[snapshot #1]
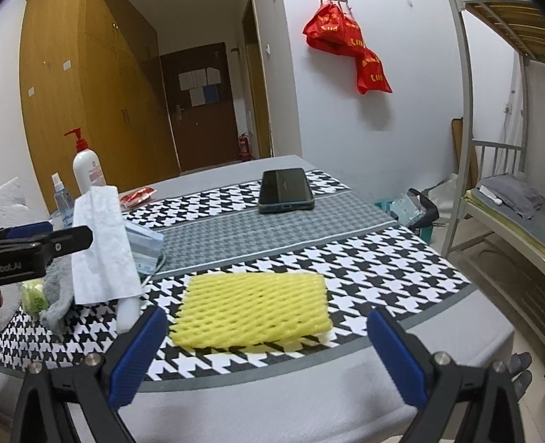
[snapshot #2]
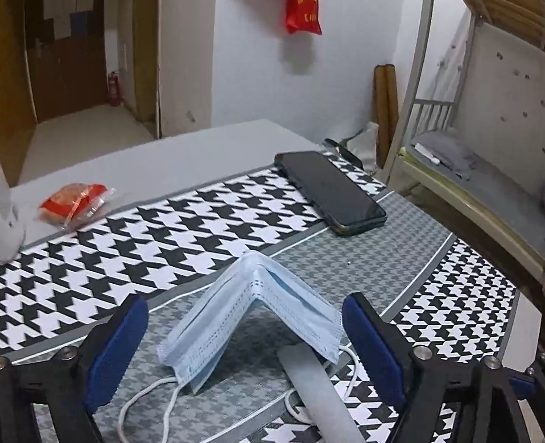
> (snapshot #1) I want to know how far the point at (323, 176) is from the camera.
It's about 17.5 inches away.
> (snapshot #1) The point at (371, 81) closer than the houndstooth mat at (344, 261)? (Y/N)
N
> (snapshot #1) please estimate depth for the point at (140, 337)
Looks like 3.1 inches.
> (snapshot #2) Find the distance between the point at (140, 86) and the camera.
Somewhere near 85.2 inches.
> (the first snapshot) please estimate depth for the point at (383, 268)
Close to 8.0 inches.
